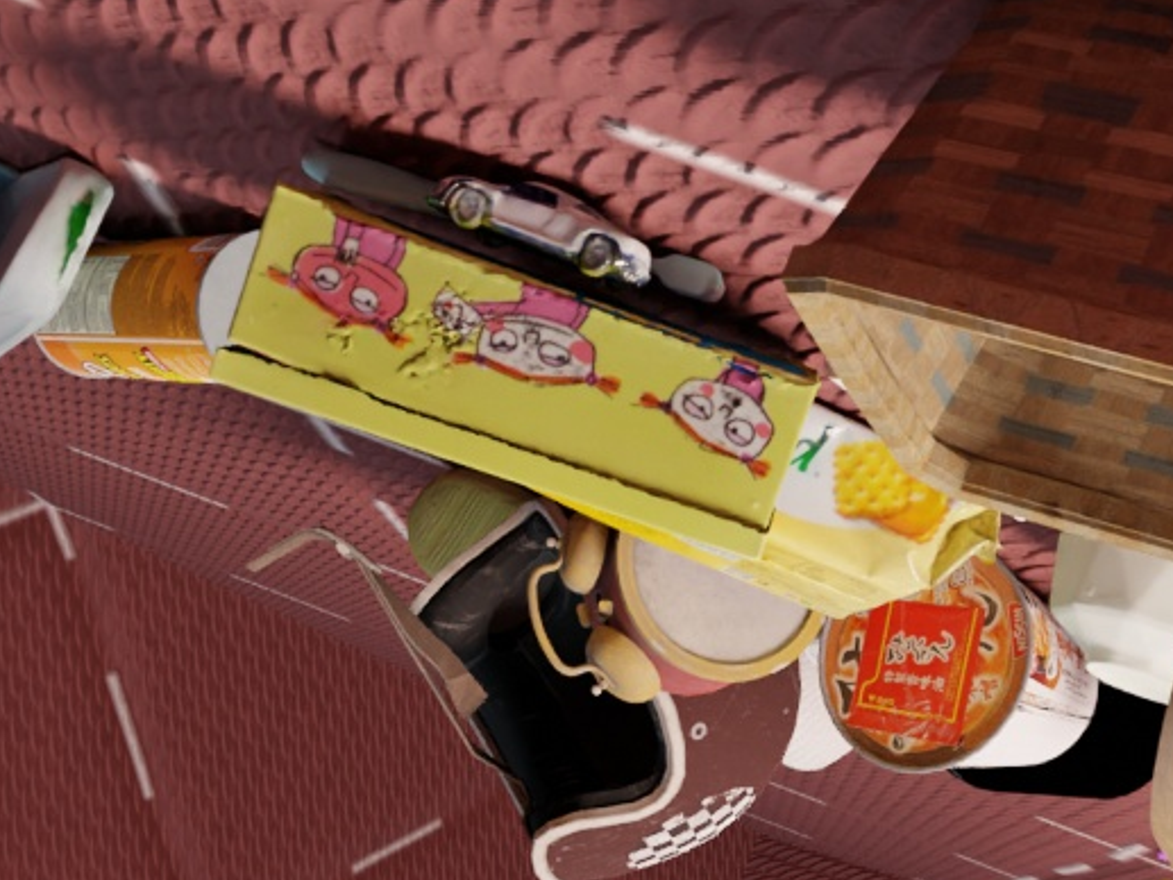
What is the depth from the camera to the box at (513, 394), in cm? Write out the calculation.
Opposite edges: (244, 279), (783, 471)
Physical span across the view ≈ 22.6 cm
Apparent span = √((783 − 244)² + (471 − 279)²) = 572 px
Focal length ≈ 2080 px
Depth = focal length × physical span / apparent span = 2080 × 22.6 / 572 = 82.2 cm
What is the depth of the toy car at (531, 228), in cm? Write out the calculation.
Opposite edges: (438, 183), (654, 266)
Physical span across the view ≈ 8.6 cm
Apparent span = √((654 − 438)² + (266 − 183)²) = 231 px
Depth = focal length × physical span / apparent span = 2080 × 8.6 / 231 = 77.4 cm
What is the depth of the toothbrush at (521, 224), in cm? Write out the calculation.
Opposite edges: (306, 152), (725, 288)
Physical span across the view ≈ 17.2 cm
Apparent span = √((725 − 306)² + (288 − 152)²) = 441 px
Depth = focal length × physical span / apparent span = 2080 × 17.2 / 441 = 81.1 cm
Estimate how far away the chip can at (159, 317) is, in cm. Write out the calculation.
Opposite edges: (41, 328), (230, 327)
Physical span across the view ≈ 9.6 cm
Apparent span = √((230 − 41)² + (328 − 327)²) = 189 px
Depth = focal length × physical span / apparent span = 2080 × 9.6 / 189 = 105.7 cm
